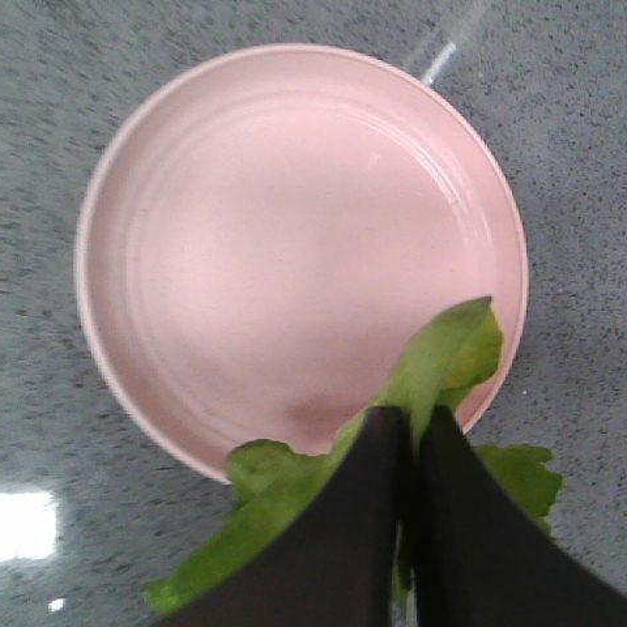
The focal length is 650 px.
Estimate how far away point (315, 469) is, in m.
0.216
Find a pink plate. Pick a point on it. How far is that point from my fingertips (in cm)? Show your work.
Where the fingertips would meet: at (410, 453), depth ≈ 12.0 cm
Pink plate: at (295, 203), depth ≈ 30.1 cm
Forward = object depth − fingertip depth = 30.1 − 12.0 = 18.1 cm
Right of the fingertips ≈ -5.3 cm
Down from the fingertips ≈ -7.2 cm
Total distance = √(forward² + right² + down²) = √(18.1² + (-5.3)² + (-7.2)²) = 20.2 cm
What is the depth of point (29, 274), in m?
0.262
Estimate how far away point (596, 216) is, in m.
0.374
